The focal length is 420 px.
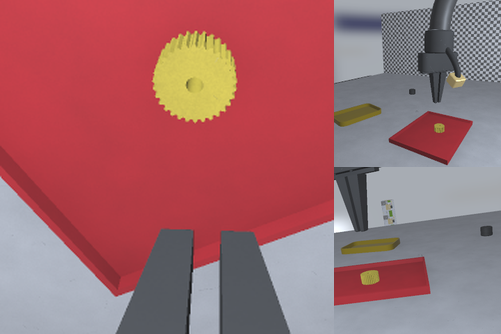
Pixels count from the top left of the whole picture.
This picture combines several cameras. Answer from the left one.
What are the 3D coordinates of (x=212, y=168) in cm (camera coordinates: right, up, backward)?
(2.0, -0.1, -18.1)

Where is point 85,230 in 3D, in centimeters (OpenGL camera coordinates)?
(-3.9, -3.0, -21.0)

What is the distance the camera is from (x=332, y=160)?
17.3cm

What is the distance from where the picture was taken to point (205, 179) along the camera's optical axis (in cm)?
18.5

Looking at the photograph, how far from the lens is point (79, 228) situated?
210mm

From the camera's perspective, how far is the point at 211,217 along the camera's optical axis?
0.198 metres

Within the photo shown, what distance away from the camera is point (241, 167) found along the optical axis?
0.179 metres

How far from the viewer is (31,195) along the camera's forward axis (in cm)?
19.1

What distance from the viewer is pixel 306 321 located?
0.785ft

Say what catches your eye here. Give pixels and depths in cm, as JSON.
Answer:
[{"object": "gear", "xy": [200, 66], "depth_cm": 14.0}, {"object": "tray", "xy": [313, 24], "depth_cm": 14.2}]

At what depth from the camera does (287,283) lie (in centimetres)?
22.3
